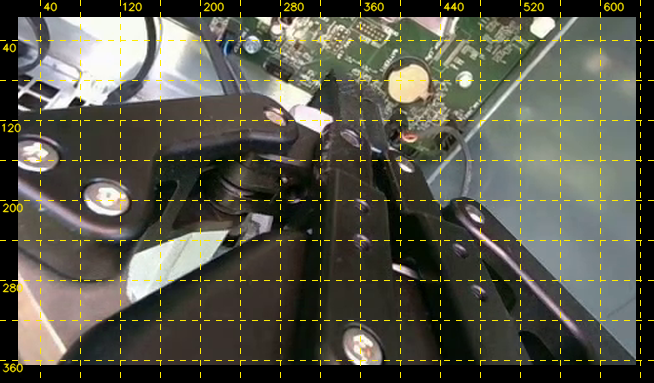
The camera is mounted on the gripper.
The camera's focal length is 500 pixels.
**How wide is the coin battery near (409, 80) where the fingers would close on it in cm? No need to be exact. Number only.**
2

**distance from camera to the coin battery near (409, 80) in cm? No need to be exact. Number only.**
23

